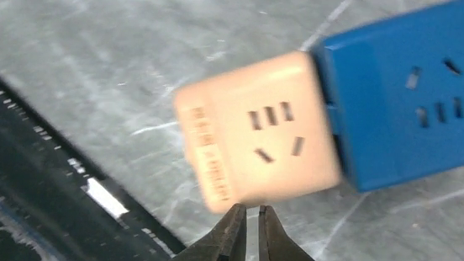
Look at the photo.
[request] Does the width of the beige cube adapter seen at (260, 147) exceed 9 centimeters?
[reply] nope
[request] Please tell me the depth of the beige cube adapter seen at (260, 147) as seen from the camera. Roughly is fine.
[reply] The depth is 14 centimeters.
